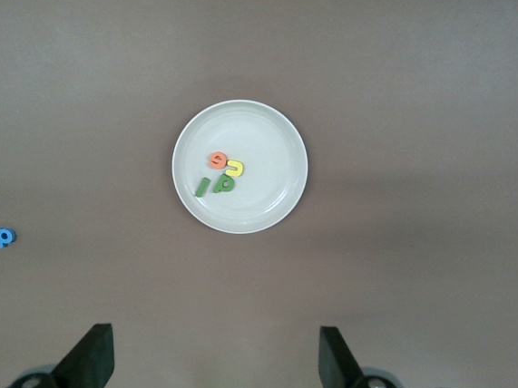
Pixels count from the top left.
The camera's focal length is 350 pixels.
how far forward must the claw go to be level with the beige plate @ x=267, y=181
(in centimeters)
38.6 cm more.
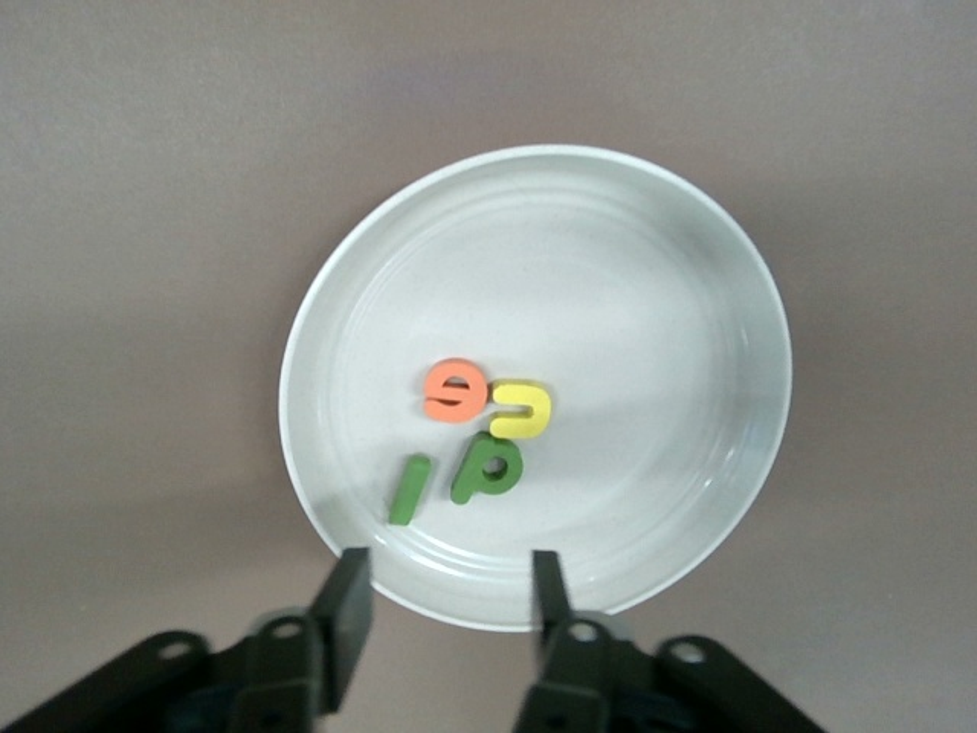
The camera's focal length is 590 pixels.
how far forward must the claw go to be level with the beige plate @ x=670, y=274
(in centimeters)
8.0 cm more.
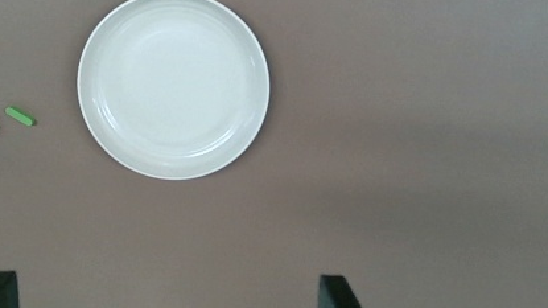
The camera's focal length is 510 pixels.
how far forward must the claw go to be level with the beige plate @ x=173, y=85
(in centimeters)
39.1 cm more.
